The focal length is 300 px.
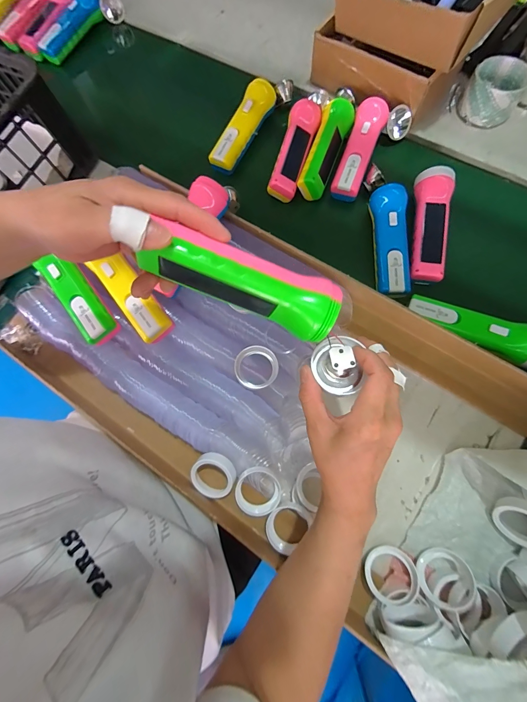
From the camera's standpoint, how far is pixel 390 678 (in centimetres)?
78.7

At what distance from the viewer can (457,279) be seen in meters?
0.46

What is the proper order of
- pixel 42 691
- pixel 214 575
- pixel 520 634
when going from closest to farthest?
pixel 42 691
pixel 520 634
pixel 214 575

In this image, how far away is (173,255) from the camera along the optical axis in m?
0.21

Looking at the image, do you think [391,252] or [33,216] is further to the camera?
[391,252]

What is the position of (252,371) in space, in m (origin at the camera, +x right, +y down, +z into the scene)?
(-0.015, 0.026, 0.383)

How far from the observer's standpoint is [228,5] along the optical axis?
621 millimetres

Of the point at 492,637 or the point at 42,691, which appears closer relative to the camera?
the point at 42,691

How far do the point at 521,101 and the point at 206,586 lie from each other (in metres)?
0.86

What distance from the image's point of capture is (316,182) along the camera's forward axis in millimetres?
454

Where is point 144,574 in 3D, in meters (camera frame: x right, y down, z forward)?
(-0.099, 0.185, 0.244)

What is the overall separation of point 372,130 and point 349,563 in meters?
0.57

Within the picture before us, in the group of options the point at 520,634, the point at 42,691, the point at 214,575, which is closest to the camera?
the point at 42,691

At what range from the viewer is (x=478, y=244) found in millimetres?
469

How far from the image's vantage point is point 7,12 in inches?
24.52

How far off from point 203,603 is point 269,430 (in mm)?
193

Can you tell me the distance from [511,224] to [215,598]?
680 mm

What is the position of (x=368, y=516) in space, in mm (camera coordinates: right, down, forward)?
(87, 139, 249)

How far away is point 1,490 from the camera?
0.671 ft

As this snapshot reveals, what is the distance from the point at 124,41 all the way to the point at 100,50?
0.06m

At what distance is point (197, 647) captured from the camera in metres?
0.27

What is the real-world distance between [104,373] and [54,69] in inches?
27.98

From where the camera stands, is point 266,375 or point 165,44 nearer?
point 266,375
